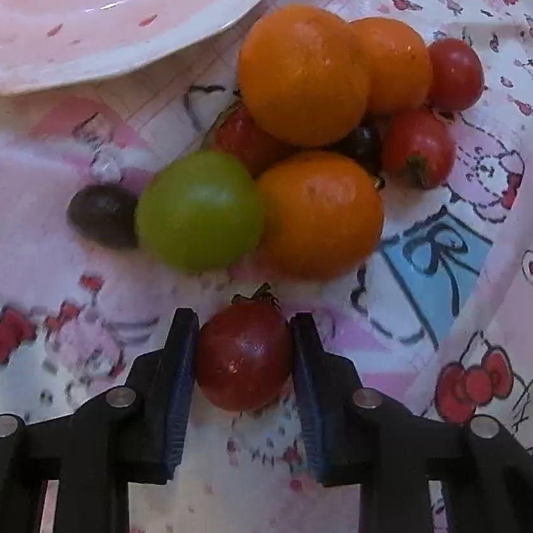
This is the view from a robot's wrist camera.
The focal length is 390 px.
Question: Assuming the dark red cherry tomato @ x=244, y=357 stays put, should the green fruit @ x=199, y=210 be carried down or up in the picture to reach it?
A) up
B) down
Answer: B

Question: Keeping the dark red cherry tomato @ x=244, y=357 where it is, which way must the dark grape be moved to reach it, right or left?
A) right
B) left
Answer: A

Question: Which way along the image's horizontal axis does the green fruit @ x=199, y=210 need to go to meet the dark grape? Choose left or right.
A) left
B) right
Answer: A

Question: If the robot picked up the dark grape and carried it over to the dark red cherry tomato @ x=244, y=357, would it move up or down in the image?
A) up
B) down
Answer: B

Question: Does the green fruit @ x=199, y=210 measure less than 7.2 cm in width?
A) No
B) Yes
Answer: B

